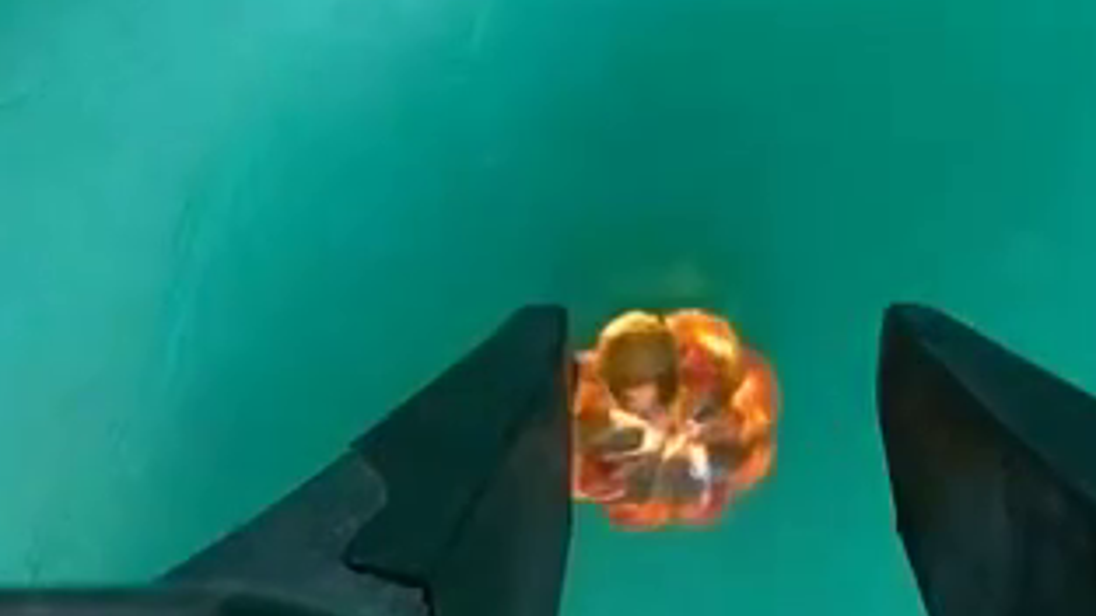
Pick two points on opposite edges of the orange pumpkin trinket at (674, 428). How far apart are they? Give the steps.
True size ≈ 2.1 cm
Edges: (674, 309), (674, 526)
Size in the image = 526 - 309 = 217 px
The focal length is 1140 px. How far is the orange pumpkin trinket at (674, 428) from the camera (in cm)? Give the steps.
Distance = focal length × true size / size in the image = 1140 × 2.1 / 217 = 11.0 cm
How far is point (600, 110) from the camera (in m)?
0.118
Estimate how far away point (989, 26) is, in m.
0.117
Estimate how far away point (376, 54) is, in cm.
11.4
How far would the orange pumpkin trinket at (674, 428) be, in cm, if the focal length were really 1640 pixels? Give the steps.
Distance = focal length × true size / size in the image = 1640 × 2.1 / 217 = 15.9 cm
